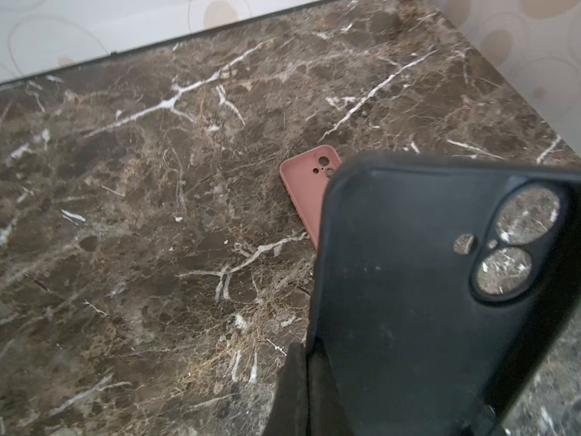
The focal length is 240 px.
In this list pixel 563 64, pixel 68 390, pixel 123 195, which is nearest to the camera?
pixel 68 390

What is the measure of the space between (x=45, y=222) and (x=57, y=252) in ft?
0.115

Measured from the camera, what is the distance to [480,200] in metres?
0.073

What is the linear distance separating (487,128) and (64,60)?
60.5 centimetres

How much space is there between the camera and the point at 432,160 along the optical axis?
0.067 metres

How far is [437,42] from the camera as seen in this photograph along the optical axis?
40.1 cm

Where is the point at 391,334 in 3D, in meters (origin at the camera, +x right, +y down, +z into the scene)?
(0.039, 0.042, 0.091)

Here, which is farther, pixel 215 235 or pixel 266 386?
pixel 215 235

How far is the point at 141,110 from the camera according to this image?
0.316 metres

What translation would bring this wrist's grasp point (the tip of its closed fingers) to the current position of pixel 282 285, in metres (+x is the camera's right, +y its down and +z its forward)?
(-0.013, 0.014, 0.159)

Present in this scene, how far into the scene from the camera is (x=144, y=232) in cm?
26.5

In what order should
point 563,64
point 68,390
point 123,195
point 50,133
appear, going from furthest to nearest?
1. point 563,64
2. point 50,133
3. point 123,195
4. point 68,390

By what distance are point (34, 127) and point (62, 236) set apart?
5.44 inches

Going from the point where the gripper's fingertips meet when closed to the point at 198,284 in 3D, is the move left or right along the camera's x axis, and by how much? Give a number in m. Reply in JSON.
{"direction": "left", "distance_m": 0.096}

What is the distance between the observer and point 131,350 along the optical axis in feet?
0.749

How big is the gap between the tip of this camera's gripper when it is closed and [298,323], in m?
0.155

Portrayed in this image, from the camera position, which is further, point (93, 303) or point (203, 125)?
point (203, 125)

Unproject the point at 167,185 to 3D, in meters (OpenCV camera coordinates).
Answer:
(-0.138, -0.035, 0.284)

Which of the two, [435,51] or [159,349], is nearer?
[159,349]

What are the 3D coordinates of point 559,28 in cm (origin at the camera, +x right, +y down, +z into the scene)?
(42.2, -27.7, 35.6)

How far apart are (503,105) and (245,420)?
20.37 inches

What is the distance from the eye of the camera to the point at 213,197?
0.926ft

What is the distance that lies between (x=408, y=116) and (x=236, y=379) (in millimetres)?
369

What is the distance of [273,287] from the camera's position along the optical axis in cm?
25.2

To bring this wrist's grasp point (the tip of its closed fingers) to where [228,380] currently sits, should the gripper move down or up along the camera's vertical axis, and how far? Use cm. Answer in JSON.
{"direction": "down", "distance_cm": 8.6}

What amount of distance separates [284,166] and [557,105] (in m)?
0.489

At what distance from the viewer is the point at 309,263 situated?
0.262 meters
